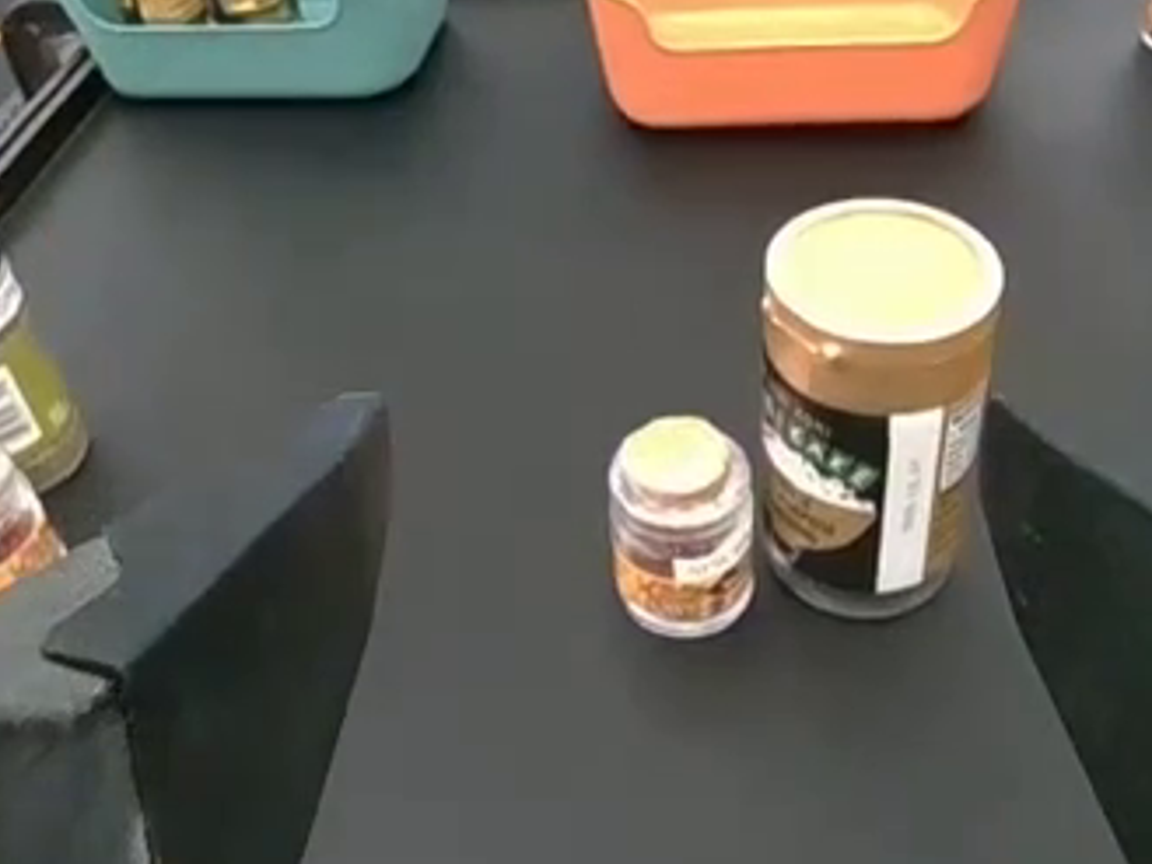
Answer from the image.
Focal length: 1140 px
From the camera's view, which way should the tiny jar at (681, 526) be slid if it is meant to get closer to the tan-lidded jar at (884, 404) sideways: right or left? Right.
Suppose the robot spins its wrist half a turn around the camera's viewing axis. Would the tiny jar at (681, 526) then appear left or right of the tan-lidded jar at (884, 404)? Right.
